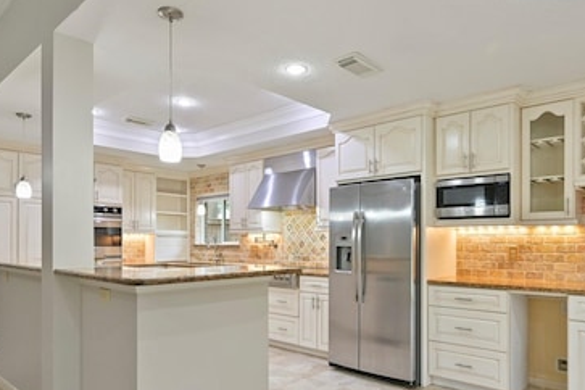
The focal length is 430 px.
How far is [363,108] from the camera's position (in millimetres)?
3995

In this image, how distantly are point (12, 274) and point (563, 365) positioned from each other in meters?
4.62

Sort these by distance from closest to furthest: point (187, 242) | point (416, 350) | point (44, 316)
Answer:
point (44, 316), point (416, 350), point (187, 242)

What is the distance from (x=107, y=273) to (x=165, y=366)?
0.57 metres

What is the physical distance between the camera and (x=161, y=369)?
2.11 meters

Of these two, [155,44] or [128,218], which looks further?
[128,218]

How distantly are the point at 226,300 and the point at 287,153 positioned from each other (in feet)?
10.3

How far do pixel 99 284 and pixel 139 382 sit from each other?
0.53 metres

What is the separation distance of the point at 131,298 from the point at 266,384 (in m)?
1.04

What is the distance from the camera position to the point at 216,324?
92.8 inches

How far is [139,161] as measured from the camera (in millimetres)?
6399

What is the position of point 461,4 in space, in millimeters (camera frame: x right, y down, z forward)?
(879, -975, 2289)

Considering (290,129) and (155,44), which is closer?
(155,44)

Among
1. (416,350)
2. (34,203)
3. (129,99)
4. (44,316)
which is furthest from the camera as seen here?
(34,203)

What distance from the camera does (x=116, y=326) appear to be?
220 centimetres

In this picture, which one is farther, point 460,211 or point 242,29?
point 460,211

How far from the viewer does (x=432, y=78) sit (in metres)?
3.26

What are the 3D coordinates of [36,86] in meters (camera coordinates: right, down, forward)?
(-1.92, -0.80, 3.45)

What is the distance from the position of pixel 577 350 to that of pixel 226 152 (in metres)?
4.36

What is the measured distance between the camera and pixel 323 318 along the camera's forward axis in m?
4.46

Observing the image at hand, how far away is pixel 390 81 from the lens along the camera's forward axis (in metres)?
3.35

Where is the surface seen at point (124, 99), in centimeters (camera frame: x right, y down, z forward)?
(-160, -90, 435)

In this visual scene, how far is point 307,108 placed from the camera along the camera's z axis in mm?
4740
